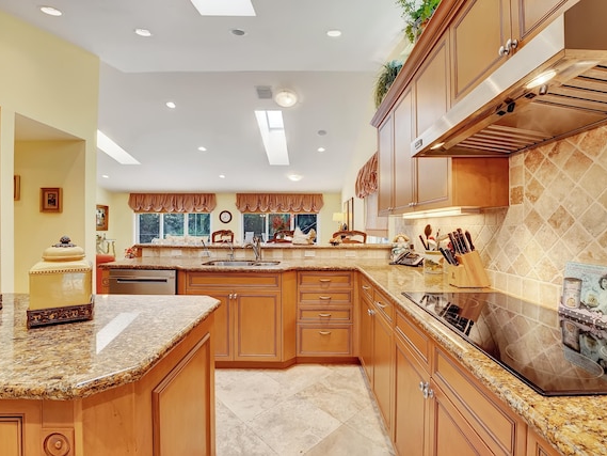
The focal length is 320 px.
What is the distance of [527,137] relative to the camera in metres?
1.29

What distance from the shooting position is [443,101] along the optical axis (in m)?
1.58

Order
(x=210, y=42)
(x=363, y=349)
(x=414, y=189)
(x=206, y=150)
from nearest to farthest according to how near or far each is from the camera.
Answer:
(x=414, y=189), (x=363, y=349), (x=210, y=42), (x=206, y=150)

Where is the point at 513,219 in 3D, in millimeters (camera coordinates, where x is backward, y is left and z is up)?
(-1556, -1047, 42)

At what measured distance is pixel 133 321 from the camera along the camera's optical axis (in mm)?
1039

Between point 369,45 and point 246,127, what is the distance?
10.2ft

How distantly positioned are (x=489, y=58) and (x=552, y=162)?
518mm

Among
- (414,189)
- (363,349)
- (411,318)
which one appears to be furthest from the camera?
(363,349)

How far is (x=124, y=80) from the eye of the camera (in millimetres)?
4438

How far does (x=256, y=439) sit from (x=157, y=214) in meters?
9.10

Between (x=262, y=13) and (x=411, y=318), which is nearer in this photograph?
(x=411, y=318)

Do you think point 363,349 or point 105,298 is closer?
point 105,298

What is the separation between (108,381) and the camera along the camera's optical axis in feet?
2.22

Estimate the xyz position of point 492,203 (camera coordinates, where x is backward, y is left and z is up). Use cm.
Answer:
(-158, -96, 12)

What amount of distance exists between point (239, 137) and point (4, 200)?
12.7ft

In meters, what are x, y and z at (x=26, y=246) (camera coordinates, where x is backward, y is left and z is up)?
(-3.59, 3.04, -0.20)

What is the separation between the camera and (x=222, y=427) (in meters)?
1.92

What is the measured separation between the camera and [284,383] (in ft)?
7.97

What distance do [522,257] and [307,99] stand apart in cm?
412

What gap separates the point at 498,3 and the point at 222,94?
430 cm

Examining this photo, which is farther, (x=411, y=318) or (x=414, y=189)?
(x=414, y=189)

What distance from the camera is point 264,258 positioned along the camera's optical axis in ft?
10.5

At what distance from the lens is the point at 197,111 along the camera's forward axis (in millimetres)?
5237
